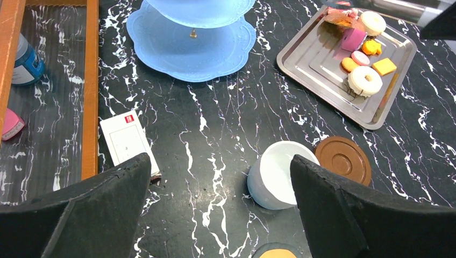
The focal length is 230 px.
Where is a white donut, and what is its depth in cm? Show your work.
Position in the image: (364, 79)
Endpoints: (353, 69), (376, 92)
Size in the image = √((376 - 353)² + (92 - 69)²) = 33 px
Real size ≈ 6.6 cm
Depth = focal length · real size / size in the image = 230 · 6.6 / 33 = 46.0 cm
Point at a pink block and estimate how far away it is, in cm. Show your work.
Position in the image: (354, 37)
Endpoints: (342, 36), (362, 43)
Size in the image = √((362 - 342)² + (43 - 36)²) = 21 px
Real size ≈ 4.7 cm
Depth = focal length · real size / size in the image = 230 · 4.7 / 21 = 51.5 cm
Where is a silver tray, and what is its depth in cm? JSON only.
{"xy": [311, 56], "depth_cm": 53.1}
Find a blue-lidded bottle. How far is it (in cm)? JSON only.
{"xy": [29, 64], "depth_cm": 35.7}
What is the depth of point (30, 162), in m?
0.345
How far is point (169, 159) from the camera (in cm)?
38.2
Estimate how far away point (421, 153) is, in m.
0.465
